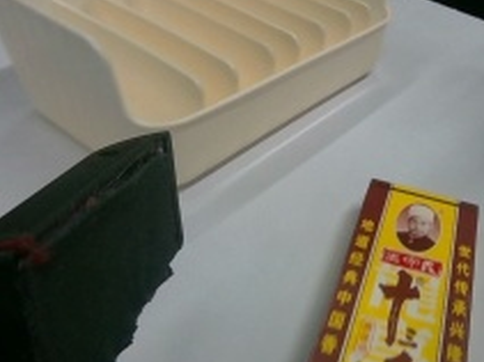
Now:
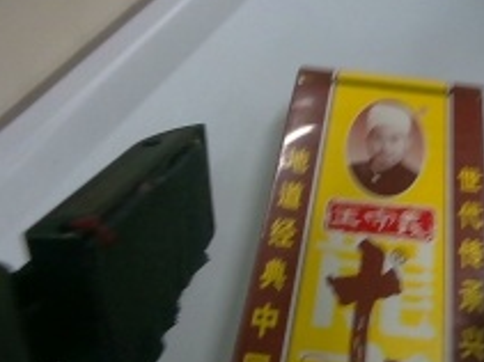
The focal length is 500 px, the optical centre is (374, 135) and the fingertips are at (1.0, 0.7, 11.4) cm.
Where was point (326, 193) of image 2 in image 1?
[382, 243]
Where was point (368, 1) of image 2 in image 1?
[413, 151]
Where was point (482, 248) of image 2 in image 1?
[468, 286]
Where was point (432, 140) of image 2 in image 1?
[445, 228]
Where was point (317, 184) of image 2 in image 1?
[377, 238]
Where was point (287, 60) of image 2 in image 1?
[363, 174]
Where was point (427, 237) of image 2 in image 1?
[437, 275]
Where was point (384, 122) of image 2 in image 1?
[418, 214]
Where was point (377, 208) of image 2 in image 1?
[410, 256]
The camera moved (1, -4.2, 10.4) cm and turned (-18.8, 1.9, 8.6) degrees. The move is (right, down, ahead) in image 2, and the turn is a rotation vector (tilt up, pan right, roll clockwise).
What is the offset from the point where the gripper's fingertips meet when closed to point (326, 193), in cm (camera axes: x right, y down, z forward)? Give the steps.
Match in image 1: (382, 243)
Lens distortion: small
With the camera's turn undone = (382, 243) rotated by (18.8, -1.9, -8.6) degrees = (369, 77)
Shift in y = 77 - 193 = -116 px
Pixels from centre = 77 - 135 = -58 px
Depth = (focal length × move down - pixels from centre × move ahead) / shift = (500 × (-4.2) - (-58) × 10.4) / (-116) = (-2100 - (-603.2)) / (-116) = -1496.8 / (-116) = 12.9 cm
Right of the camera = (x - centre x) × depth / focal length = (326 - 374) × 12.9 / 500 = -1.2 cm
Down from the camera = (y - centre y) × depth / focal length = (193 - 135) × 12.9 / 500 = 1.5 cm
Offset = (right, down, depth) - fingertips = (-1.2, 1.5, 12.9) - (1.0, 0.7, 11.4) = (-2.2, 0.8, 1.5) cm
If I closed now, would that point be between the fingertips? maybe
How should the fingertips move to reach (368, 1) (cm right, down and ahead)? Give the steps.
Match in image 1: (413, 151)
Lens distortion: small, but there's too little parallax to triangulate reliably
Depth by eye ≈ 21.4 cm
Right of the camera = (x - centre x) × depth / focal length = (368 - 374) × 21.4 / 500 = -0.3 cm
Down from the camera = (y - centre y) × depth / focal length = (1 - 135) × 21.4 / 500 = -5.7 cm
Offset = (right, down, depth) - fingertips = (-0.3, -5.7, 21.4) - (1.0, 0.7, 11.4) = (-1.3, -6.4, 10.0) cm
If I closed now, would that point be between the fingertips? no
